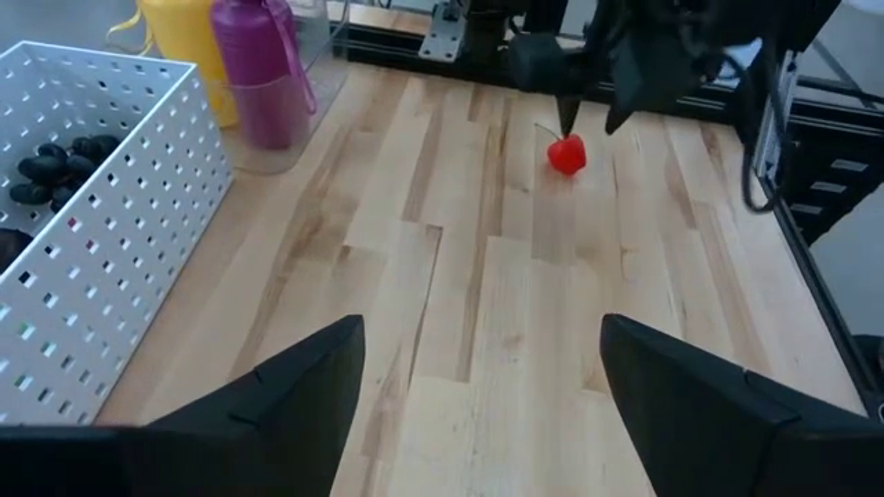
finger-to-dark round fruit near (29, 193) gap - 42.2 cm
